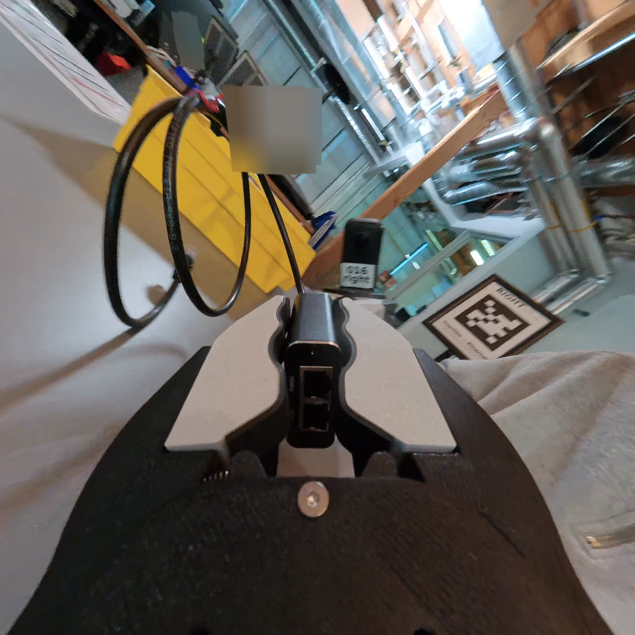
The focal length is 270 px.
Q1. distance camera the surface at (367, 63)
Reply in plain English.
A1. The depth is 3.759 m.

Q2. As seen in the photo, which lies farther from the camera: the table @ (51, 292) or the yellow bin @ (206, 192)? Reply in plain English.
A2. I think the yellow bin.

Q3. When you look at this photo, can you tell me which of the two, the square-patterned marker board @ (491, 319) or the small black switch @ (311, 388), is positioned farther away from the camera that took it? Reply in plain English.
A3. The square-patterned marker board is the farther one.

Q4. How far is it from the surface at (629, 306) over to the table @ (51, 292)? Reply in plain English.
A4. 3.600 m

Q5. The grey sleeve @ (532, 429) vs the surface at (510, 275), which is nearer the lens? Reply in plain English.
A5. Closer: the grey sleeve @ (532, 429)

Q6. Tell me the distance from the viewpoint to the surface at (629, 306). Reply in plain English.
A6. The depth is 2.322 m.

Q7. Okay, the surface at (204, 382) versus the surface at (533, 189): which one's closer to the camera? Reply in plain English.
A7. The surface at (204, 382) is closer to the camera.

Q8. Is the surface at (16, 499) less than 0.2 m from the camera?
A8. Yes.

